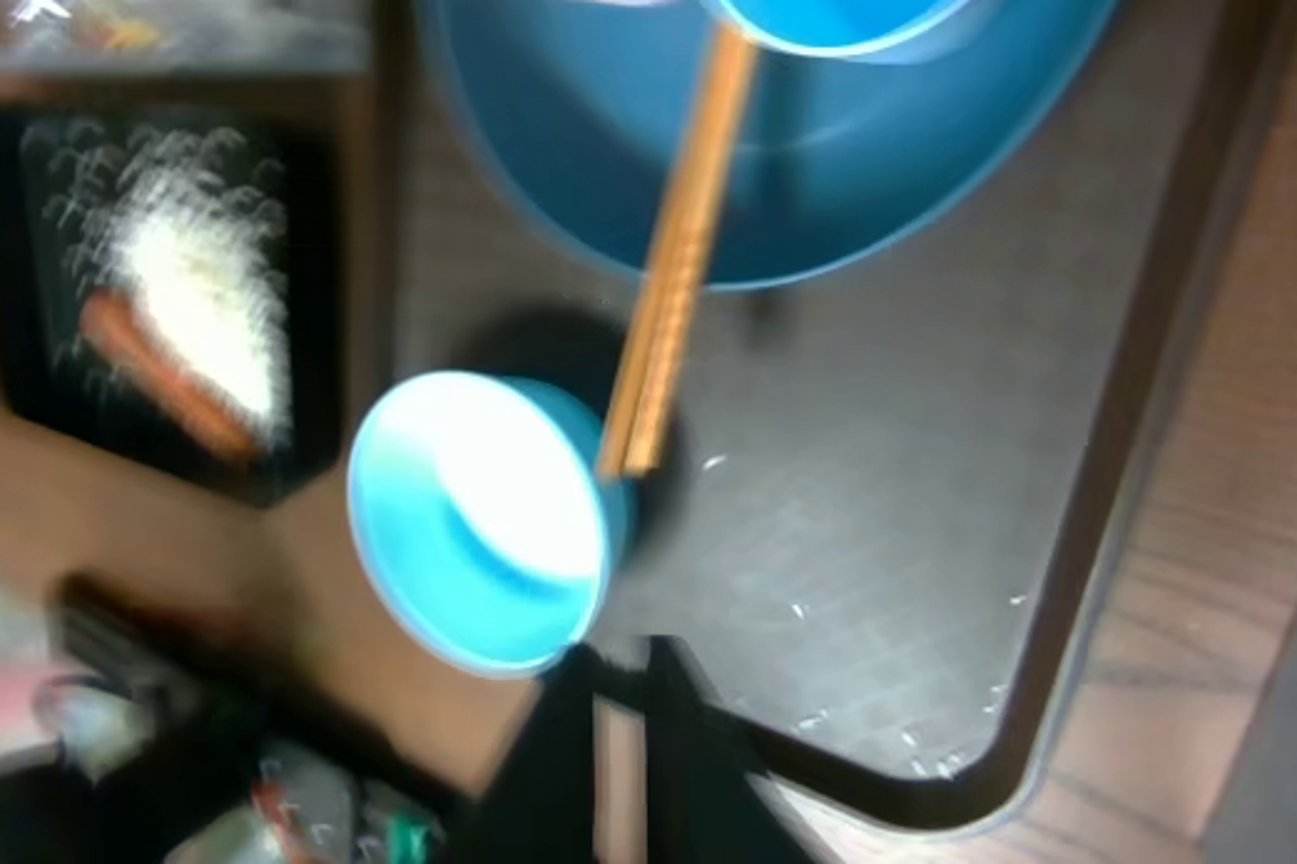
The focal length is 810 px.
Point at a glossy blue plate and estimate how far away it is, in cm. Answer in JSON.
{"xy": [872, 140], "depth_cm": 24.6}
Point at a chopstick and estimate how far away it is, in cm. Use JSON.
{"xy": [690, 207], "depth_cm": 23.3}
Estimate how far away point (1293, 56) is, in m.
0.203
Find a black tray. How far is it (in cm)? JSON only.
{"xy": [58, 387], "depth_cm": 51.1}
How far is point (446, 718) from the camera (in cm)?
41.3
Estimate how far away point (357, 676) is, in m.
0.441
